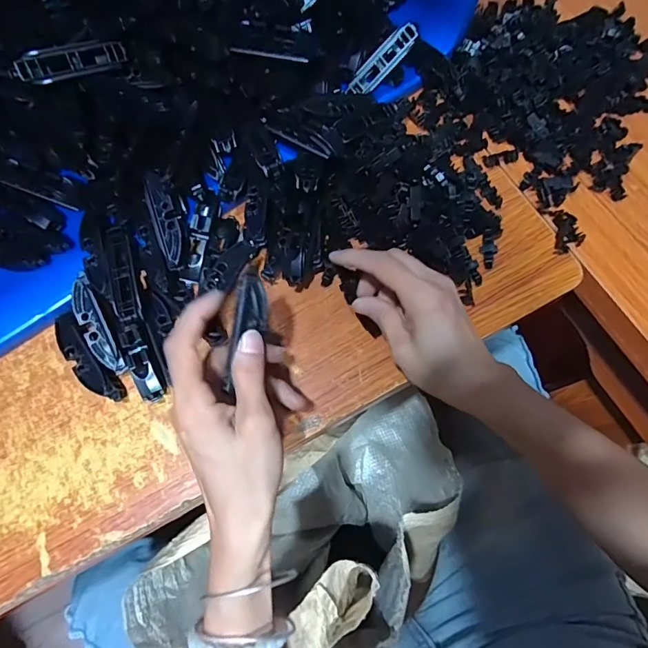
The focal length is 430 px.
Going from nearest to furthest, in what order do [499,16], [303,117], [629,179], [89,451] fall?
[89,451] < [303,117] < [629,179] < [499,16]

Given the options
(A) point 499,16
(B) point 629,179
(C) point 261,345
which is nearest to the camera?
(C) point 261,345

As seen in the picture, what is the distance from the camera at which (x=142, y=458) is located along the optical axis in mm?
306

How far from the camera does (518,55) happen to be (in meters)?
0.39

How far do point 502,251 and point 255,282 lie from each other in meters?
0.22

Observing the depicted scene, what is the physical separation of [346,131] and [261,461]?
0.891ft

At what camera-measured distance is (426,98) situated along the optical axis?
16.20 inches

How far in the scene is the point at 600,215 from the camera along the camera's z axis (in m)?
0.38

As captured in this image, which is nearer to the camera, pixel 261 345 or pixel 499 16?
pixel 261 345

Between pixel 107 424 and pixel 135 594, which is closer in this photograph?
pixel 107 424

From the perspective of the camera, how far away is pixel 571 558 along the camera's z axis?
15.01 inches

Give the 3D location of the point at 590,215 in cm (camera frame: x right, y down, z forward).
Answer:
(23.6, -9.6, 38.1)

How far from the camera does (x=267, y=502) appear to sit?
9.37 inches

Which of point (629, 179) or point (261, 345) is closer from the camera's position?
point (261, 345)

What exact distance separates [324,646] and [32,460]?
25.5 cm

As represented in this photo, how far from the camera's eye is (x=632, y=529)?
0.902 feet

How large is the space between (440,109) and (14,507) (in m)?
0.47

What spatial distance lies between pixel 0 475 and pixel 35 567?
68 millimetres

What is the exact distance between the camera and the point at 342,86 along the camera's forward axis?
0.38 meters

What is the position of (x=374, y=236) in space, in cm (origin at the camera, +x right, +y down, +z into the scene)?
(4.1, -7.1, 35.0)

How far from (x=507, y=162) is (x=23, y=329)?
430 millimetres

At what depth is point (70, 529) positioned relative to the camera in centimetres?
29.0

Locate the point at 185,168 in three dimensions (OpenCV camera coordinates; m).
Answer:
(-0.107, -0.120, 0.333)
